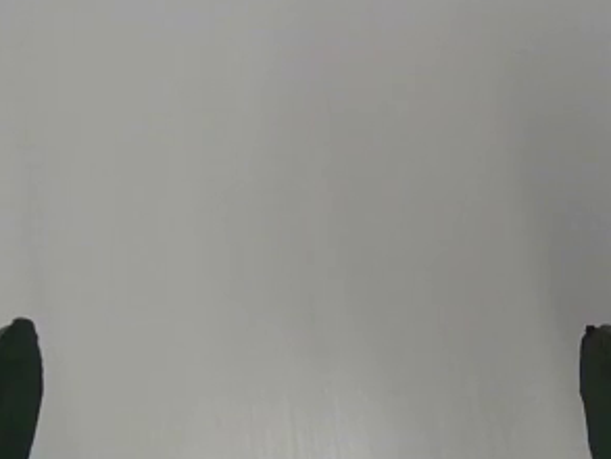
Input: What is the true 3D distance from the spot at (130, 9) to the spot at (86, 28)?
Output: About 2.6 cm
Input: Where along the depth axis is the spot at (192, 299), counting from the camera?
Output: About 36.3 cm
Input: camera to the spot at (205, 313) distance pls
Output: About 35.9 cm
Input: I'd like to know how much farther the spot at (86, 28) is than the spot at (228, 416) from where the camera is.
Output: About 6.0 cm
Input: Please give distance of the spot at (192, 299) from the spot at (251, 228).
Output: About 3.9 cm
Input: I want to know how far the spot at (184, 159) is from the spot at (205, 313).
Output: About 6.4 cm
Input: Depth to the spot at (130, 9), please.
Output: About 39.6 cm
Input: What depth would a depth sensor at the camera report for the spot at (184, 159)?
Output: About 37.2 cm
